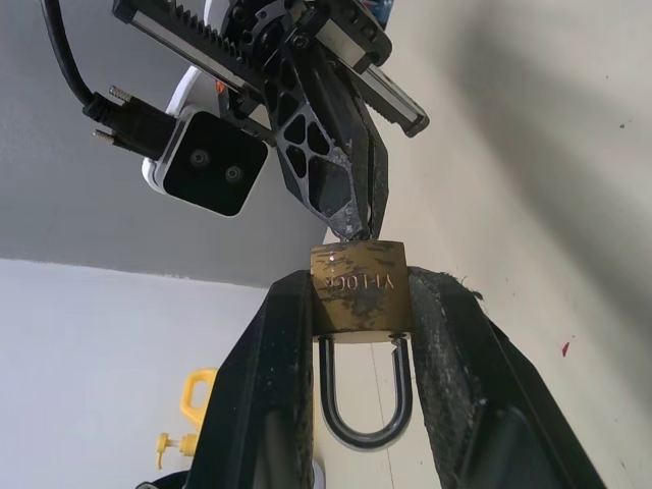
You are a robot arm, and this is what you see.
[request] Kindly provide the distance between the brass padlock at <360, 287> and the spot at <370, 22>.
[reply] 8.7 centimeters
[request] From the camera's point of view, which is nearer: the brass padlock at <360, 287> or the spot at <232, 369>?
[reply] The spot at <232, 369>
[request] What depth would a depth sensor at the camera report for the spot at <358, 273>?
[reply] 9.5 centimeters
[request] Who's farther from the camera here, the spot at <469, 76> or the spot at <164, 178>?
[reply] The spot at <469, 76>
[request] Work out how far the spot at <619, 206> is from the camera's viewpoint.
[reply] 15.8 centimeters
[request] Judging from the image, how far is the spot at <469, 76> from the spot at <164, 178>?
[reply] 22.9 centimeters
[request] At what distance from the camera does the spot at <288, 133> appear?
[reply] 12.7 centimeters
